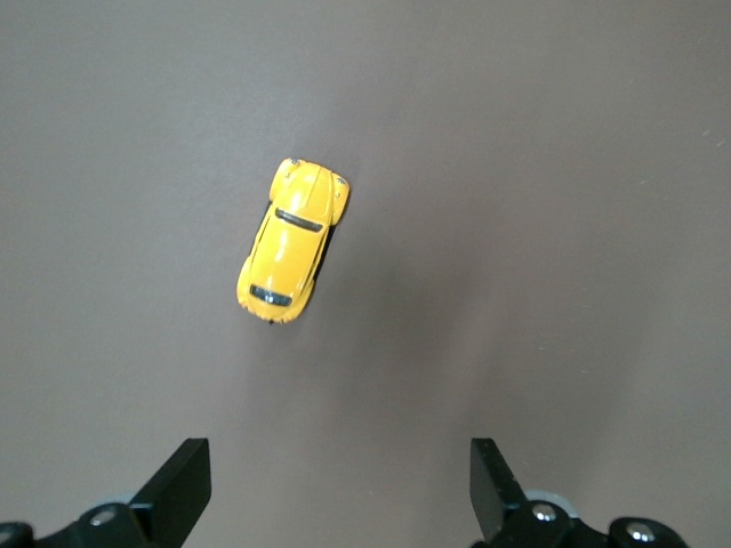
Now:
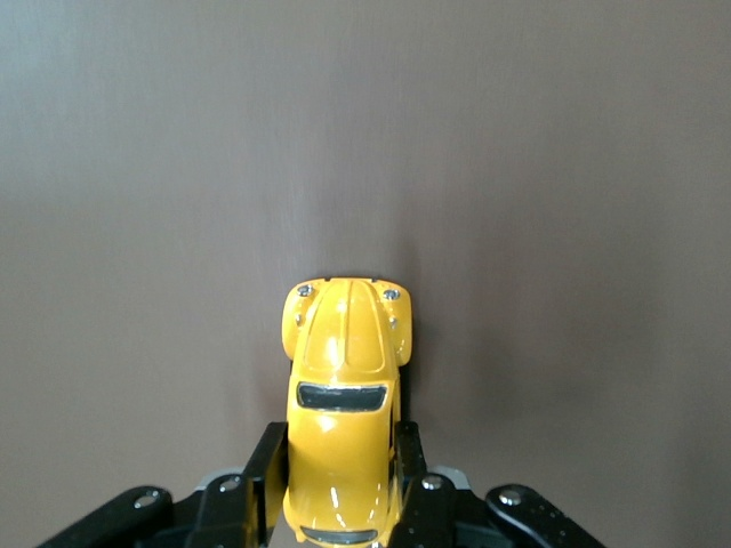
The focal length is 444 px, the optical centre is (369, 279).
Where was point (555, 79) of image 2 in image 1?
[460, 88]
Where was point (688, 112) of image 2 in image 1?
[513, 133]
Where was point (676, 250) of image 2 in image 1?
[485, 199]
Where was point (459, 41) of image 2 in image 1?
[421, 45]
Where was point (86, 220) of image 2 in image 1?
[165, 49]
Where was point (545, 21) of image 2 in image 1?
[466, 55]
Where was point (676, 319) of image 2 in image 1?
[473, 234]
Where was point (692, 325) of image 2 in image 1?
[479, 240]
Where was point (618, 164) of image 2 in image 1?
[473, 145]
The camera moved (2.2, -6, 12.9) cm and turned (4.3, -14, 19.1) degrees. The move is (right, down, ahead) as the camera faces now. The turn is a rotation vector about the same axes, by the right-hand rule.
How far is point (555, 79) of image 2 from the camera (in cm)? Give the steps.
In image 1: (460, 88)
Lens distortion: small
Without the rotation = (460, 88) rotated by (-4.3, 14, -19.1) degrees = (507, 77)
Shift in x = 507 − 555 = -48 px
Pixels from centre = 507 − 369 = 138 px
Depth = (focal length × move right − pixels from centre × move ahead) / shift = (444 × 2.2 − 138 × 12.9) / (-48) = (976.8 − 1780.2) / (-48) = -803.4 / (-48) = 16.7 cm
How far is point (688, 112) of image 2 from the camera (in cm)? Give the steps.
In image 1: (513, 133)
Lens distortion: small
Without the rotation = (513, 133) rotated by (-4.3, 14, -19.1) degrees = (580, 96)
Shift in x = 580 − 688 = -108 px
Pixels from centre = 580 − 369 = 211 px
Depth = (focal length × move right − pixels from centre × move ahead) / shift = (444 × 2.2 − 211 × 12.9) / (-108) = (976.8 − 2721.9) / (-108) = -1745.1 / (-108) = 16.2 cm
